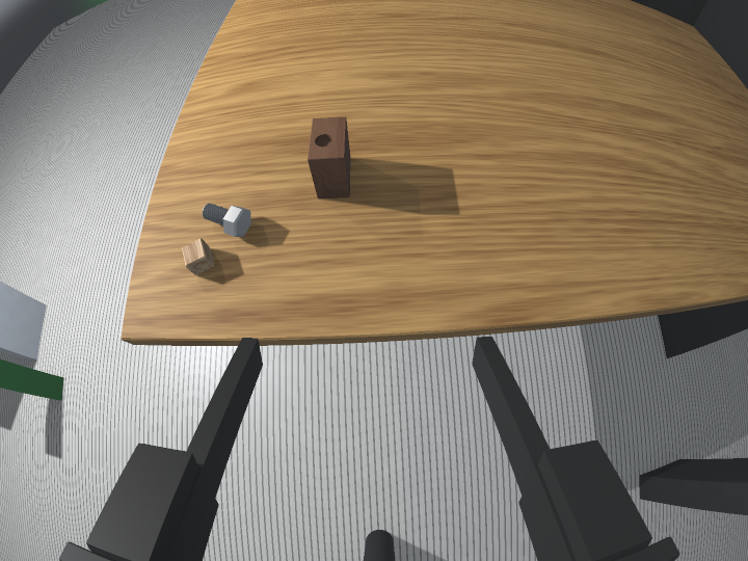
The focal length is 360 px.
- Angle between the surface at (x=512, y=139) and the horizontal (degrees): 0°
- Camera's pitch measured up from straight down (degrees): 22°
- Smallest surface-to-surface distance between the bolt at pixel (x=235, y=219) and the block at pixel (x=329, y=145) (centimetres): 7.7 cm
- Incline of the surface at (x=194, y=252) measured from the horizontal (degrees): 0°
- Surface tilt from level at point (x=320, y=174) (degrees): 90°
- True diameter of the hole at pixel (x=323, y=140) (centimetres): 1.8 cm
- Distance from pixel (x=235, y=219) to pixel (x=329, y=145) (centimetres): 12.6 cm
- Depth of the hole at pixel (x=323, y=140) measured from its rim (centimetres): 0.7 cm
